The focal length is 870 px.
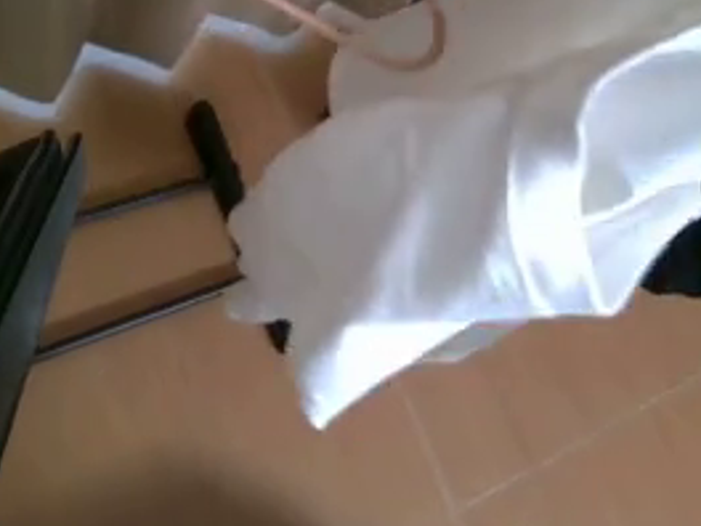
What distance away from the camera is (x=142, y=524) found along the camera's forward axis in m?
1.137

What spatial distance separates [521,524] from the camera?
1.374 meters

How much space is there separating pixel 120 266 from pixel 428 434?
528 millimetres

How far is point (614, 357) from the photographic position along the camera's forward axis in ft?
5.003

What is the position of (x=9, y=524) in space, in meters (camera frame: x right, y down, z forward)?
(-0.426, 0.324, 1.082)

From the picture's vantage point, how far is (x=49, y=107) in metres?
1.212

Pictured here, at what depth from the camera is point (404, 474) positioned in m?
1.308

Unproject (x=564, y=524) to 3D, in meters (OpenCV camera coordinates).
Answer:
(0.335, 0.411, 1.404)

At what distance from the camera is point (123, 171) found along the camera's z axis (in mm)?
1233

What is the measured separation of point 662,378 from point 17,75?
1176 millimetres

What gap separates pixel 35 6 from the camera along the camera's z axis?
3.099ft

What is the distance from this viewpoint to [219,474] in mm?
1191

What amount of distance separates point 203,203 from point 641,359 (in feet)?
2.699

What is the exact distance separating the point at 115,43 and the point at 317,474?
26.61 inches

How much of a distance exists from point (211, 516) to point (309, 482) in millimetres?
146

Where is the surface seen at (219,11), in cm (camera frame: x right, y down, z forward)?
(-20.2, -38.3, 127.5)

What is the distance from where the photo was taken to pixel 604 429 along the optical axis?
1479 mm
